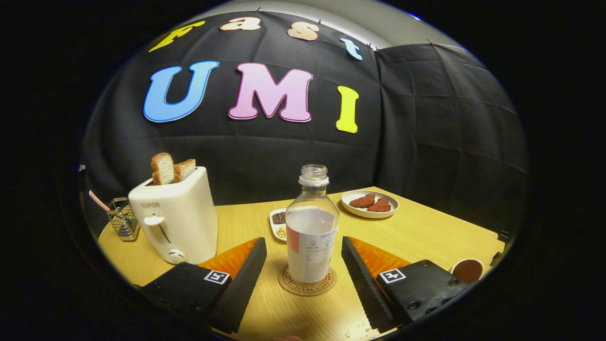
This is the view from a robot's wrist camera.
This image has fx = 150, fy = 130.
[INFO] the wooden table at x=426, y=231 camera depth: 12.5 in
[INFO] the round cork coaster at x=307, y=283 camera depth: 7.0 in
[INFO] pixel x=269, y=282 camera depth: 7.4 in
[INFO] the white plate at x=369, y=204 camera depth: 19.4 in
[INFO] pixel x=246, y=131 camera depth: 19.6 in
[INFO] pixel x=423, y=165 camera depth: 31.2 in
